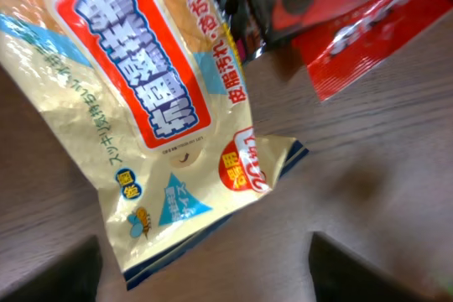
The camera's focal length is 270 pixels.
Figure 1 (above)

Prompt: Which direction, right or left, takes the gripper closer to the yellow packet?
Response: Left

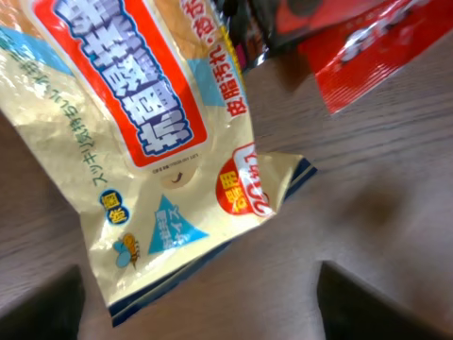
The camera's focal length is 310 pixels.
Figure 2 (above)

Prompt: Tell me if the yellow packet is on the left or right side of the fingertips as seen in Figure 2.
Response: Left

